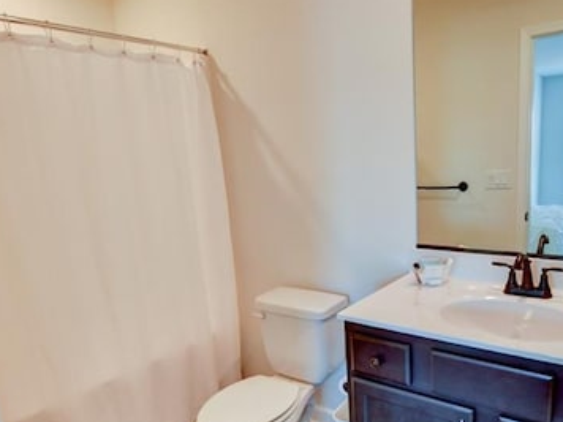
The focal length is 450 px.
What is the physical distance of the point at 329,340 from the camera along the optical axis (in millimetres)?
2027

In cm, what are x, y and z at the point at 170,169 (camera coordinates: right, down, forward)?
(-53, -19, 231)

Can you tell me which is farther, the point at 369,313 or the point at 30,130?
the point at 30,130

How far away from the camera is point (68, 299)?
78.2 inches

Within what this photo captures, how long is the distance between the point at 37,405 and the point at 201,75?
1668 mm

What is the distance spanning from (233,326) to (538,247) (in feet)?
5.42

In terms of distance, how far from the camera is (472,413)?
122 centimetres

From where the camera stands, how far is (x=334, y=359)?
206cm

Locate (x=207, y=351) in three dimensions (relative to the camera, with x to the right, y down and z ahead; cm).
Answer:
(-39, 77, 244)

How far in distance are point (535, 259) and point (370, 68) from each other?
989 mm

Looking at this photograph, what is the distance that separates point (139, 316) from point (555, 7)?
6.87 ft

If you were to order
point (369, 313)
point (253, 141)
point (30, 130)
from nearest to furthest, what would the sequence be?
point (369, 313), point (30, 130), point (253, 141)

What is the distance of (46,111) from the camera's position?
6.42 feet

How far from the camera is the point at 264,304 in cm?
213

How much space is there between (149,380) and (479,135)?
1.86 m

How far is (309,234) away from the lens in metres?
2.20

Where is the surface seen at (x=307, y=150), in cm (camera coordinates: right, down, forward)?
(13, -27, 214)

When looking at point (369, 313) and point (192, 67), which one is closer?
point (369, 313)

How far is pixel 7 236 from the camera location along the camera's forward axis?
1.83 meters

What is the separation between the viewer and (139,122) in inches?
87.5

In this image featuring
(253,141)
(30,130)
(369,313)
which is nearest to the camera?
(369,313)

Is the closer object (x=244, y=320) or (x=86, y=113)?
(x=86, y=113)

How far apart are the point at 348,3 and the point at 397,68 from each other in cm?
35
